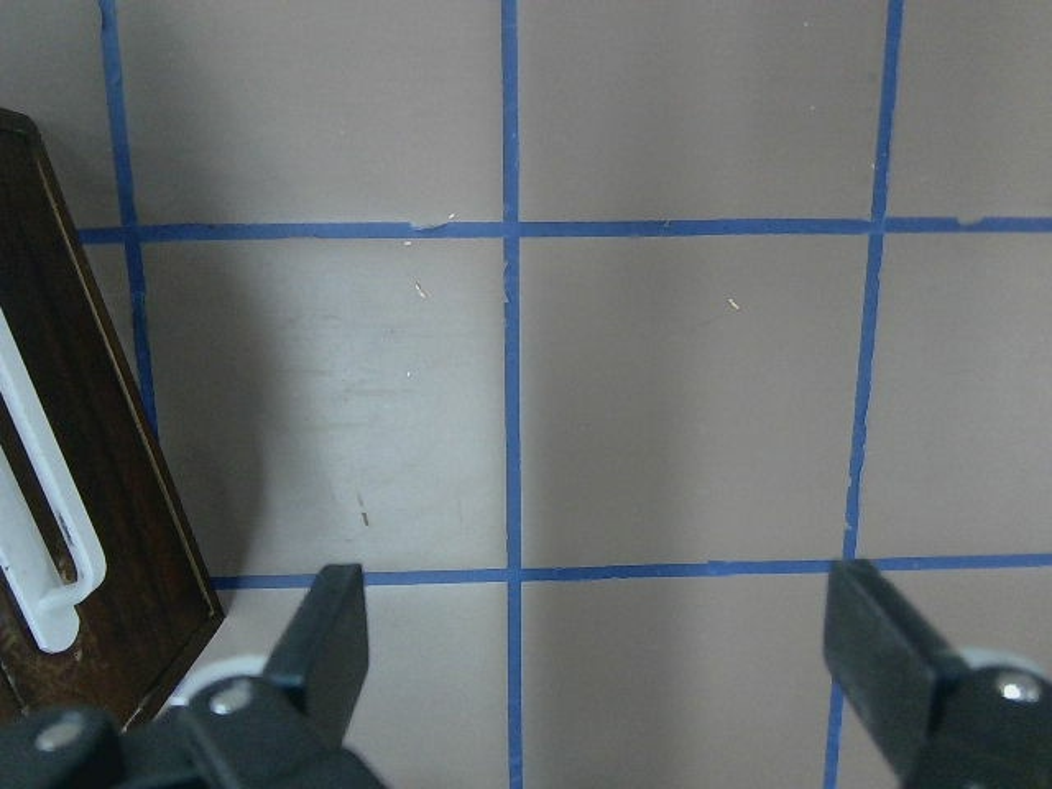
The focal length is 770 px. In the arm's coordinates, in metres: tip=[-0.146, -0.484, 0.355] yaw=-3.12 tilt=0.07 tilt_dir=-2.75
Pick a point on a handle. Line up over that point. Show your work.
Handle: pixel (45, 599)
Spot straight below the gripper: (536, 354)
Gap right in the picture ≈ -0.233 m
Gap up in the picture ≈ -0.086 m
Picture right, in the arm's axes = (cos(yaw), sin(yaw)) = (cos(-3.12), sin(-3.12)) = (-1.000, -0.022)
Picture up, in the arm's axes = (-sin(yaw), cos(yaw)) = (0.022, -1.000)
Move = gap right × picture right + gap up × picture up = -0.233 × (-1.000, -0.022) + (-0.086) × (0.022, -1.000) = (0.231, 0.091) m
New position = tip + move = (-0.146, -0.484) + (0.231, 0.091) = (0.085, -0.393) m
Distance to move = √(0.231² + 0.091²) = 0.248 m
Lined up already (within 0.02 m)? 0.248 ≥ 0.02, so no
